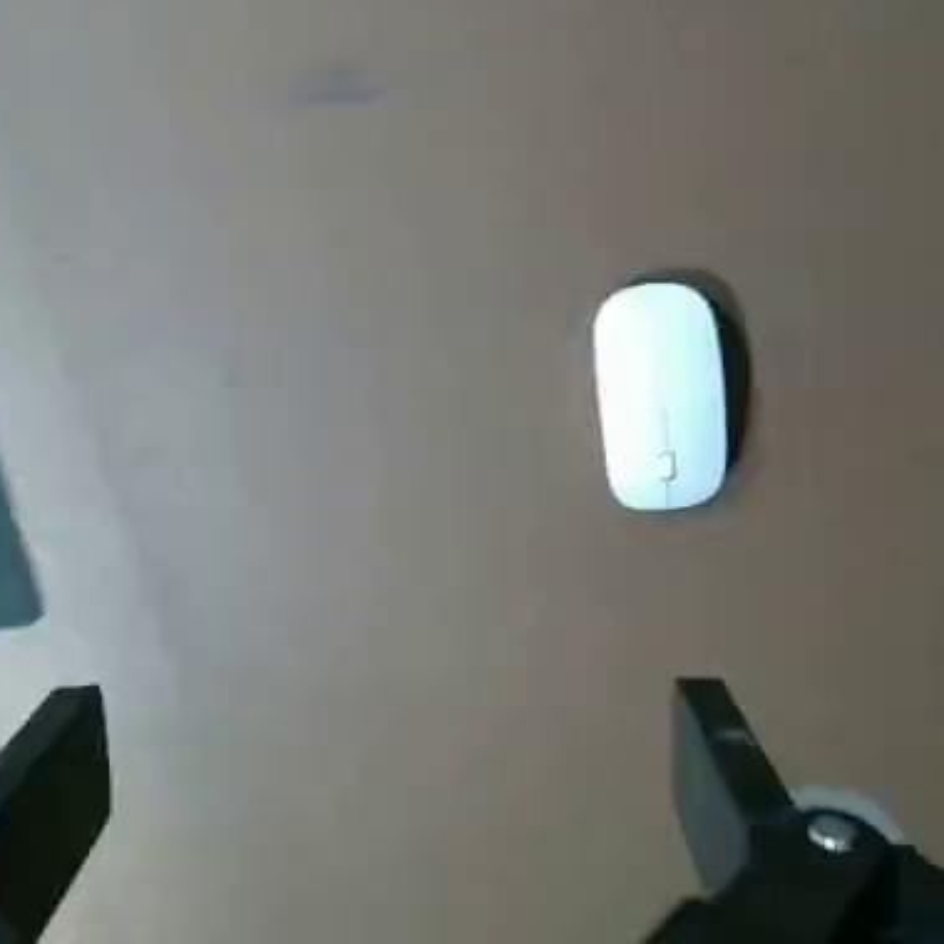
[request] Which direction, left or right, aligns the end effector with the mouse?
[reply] right
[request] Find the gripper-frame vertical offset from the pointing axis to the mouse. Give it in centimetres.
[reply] up 0.2 cm
